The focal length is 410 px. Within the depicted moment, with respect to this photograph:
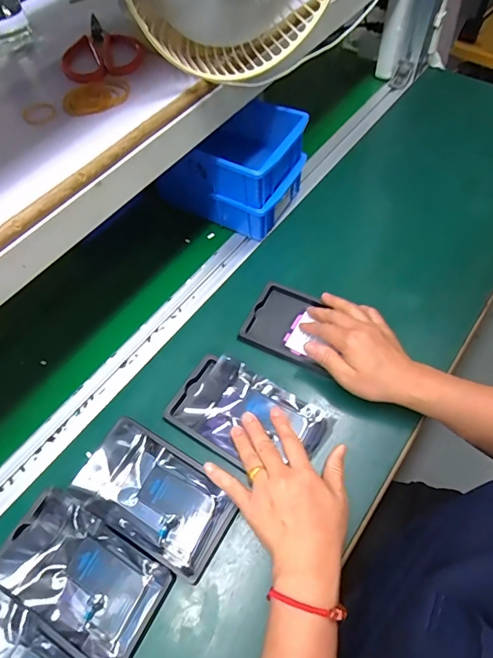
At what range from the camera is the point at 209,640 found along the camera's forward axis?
356mm

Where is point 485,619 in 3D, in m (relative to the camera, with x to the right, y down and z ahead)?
(0.129, 0.156, 0.221)

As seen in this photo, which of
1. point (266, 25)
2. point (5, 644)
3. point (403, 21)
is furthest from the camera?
point (403, 21)

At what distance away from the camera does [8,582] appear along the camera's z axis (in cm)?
37.9

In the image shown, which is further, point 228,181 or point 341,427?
point 228,181

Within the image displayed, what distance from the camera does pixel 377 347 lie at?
1.412 ft

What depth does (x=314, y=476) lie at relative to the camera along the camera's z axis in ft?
1.27

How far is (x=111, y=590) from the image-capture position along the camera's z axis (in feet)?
1.25

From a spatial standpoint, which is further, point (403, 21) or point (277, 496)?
point (403, 21)

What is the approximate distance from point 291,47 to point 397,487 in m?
0.57

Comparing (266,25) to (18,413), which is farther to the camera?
(18,413)

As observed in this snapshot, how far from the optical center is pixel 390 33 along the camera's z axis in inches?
28.18

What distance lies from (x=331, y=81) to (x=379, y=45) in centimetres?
14.6

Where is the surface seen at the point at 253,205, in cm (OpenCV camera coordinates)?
(0.9, -16.1, 53.2)

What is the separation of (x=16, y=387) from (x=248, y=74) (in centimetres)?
44.3

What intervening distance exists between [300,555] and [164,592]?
133 millimetres

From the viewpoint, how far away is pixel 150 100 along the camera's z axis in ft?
1.27

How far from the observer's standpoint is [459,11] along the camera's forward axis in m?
1.66

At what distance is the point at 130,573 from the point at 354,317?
34.7 centimetres

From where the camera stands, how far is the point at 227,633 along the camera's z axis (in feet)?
1.18

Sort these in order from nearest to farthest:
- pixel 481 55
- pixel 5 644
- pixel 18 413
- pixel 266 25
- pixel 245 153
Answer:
pixel 5 644
pixel 266 25
pixel 18 413
pixel 245 153
pixel 481 55

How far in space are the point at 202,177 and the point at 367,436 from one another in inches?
15.07

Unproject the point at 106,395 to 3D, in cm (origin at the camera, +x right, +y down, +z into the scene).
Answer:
(-16.6, 7.9, 48.9)
